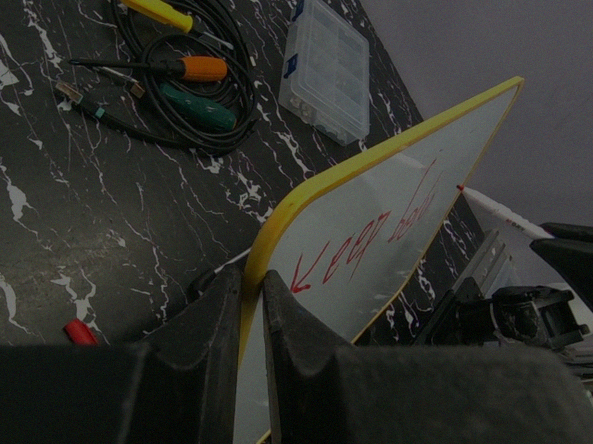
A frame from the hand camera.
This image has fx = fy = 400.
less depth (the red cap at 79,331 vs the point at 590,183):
the red cap at 79,331
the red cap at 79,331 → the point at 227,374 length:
236 mm
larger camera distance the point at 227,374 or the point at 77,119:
the point at 77,119
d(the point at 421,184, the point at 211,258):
207 mm
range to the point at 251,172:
454 mm
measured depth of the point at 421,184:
269 mm
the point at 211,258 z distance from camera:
381 mm
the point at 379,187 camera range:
195 mm
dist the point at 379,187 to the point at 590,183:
698 mm
